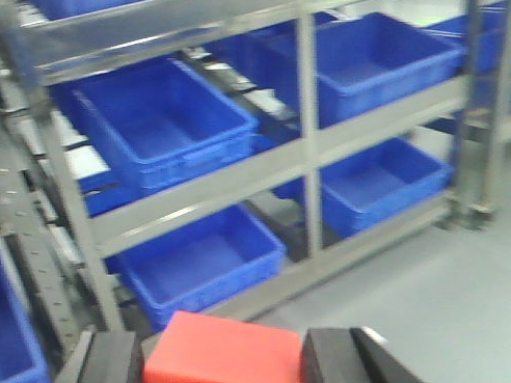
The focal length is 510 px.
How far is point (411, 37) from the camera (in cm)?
152.9
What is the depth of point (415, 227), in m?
1.763
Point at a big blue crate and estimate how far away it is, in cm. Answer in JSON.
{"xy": [192, 268], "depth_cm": 155.4}
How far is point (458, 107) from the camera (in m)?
1.497
